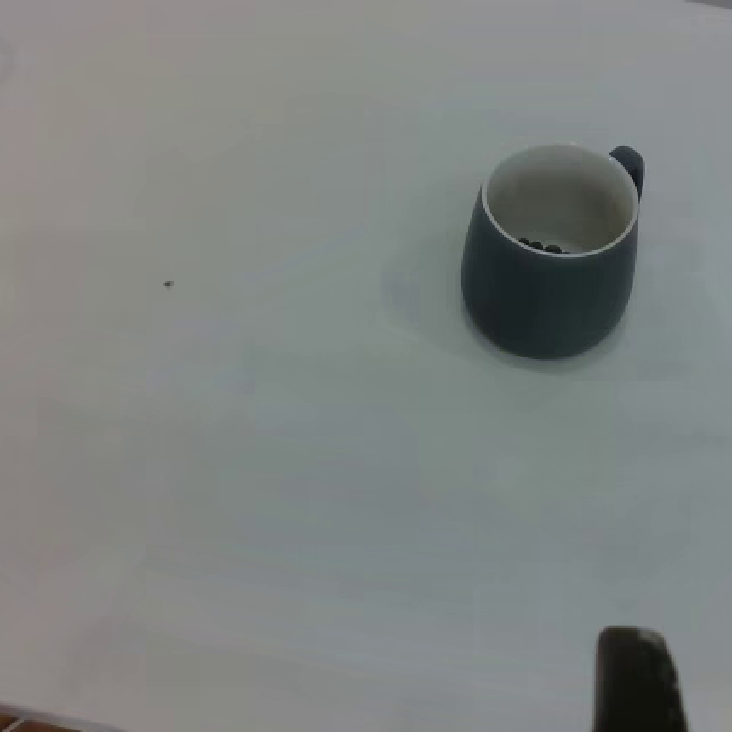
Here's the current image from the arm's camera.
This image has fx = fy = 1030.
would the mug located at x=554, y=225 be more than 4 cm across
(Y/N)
Y.
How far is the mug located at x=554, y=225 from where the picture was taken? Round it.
The mug located at x=554, y=225 has a depth from the camera of 57 cm.
